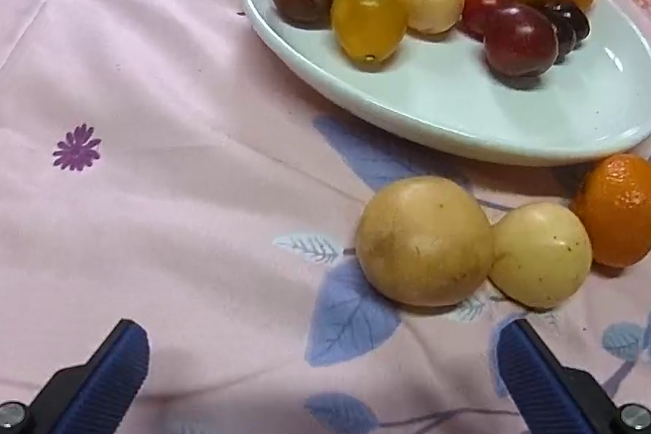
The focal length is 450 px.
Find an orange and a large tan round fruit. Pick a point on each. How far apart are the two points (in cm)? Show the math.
Orange: pixel (622, 202), depth ≈ 14.3 cm
Large tan round fruit: pixel (424, 248), depth ≈ 13.0 cm
Offset across the image ≈ 8.6 cm
Depth offset = 14.3 − 13.0 = 1.3 cm
Distance = √(offset across the image² + depth offset²) = √(8.6² + 1.3²) = 8.7 cm
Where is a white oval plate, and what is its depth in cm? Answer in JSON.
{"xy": [598, 103], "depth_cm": 21.6}
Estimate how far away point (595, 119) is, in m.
0.206
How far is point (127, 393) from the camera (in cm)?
9.7
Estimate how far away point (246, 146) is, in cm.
18.4
